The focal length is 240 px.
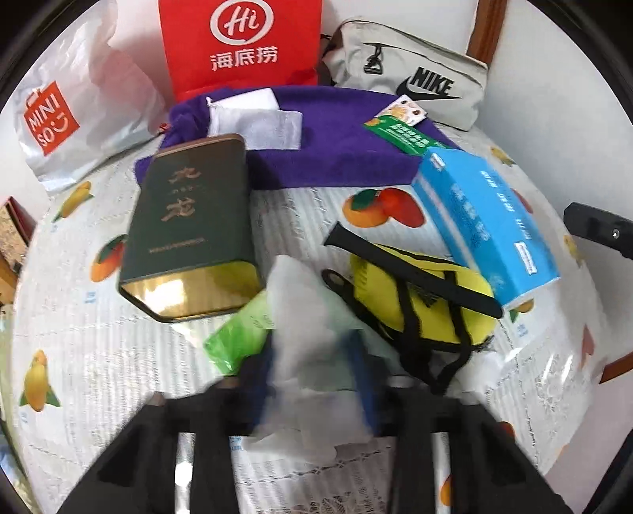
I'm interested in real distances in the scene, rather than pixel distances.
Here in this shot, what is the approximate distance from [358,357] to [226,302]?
0.087 meters

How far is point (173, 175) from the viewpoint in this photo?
5.09 inches

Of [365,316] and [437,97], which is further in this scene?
[437,97]

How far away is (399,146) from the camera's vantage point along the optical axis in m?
0.262

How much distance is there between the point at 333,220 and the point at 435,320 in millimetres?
116

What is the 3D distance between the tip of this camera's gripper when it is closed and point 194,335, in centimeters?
8.0

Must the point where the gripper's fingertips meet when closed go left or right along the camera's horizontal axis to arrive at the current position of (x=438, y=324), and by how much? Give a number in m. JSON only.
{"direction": "right", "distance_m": 0.074}

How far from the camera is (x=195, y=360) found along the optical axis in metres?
0.137

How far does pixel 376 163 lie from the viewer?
0.668 feet

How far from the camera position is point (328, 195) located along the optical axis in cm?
21.5

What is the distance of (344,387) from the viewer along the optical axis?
9.3cm

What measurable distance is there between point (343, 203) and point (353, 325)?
131 mm

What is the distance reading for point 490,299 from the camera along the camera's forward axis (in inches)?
5.39

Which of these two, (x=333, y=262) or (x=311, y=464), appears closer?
(x=311, y=464)

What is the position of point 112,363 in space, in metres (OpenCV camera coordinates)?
(-0.147, 0.065, 0.125)

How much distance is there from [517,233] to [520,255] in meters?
0.021

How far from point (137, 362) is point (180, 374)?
37 mm

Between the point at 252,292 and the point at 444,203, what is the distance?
17.6cm

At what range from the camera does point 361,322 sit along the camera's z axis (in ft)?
0.406

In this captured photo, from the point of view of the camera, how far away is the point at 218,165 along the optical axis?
136mm

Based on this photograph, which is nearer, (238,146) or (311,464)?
(311,464)

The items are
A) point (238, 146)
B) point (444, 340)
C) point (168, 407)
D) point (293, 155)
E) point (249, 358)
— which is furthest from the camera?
point (293, 155)

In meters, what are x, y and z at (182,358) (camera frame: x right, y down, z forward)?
(-0.085, 0.055, 0.136)

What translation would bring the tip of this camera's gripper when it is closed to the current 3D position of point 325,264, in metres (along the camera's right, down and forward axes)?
(0.010, -0.042, 0.049)

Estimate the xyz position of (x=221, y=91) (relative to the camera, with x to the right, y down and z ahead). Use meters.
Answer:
(-0.133, -0.269, 0.262)

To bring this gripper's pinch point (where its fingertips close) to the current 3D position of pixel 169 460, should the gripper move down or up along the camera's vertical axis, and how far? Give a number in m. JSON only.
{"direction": "down", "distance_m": 0.020}

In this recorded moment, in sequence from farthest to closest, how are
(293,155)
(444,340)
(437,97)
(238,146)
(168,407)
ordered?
(437,97) > (293,155) > (238,146) > (444,340) > (168,407)
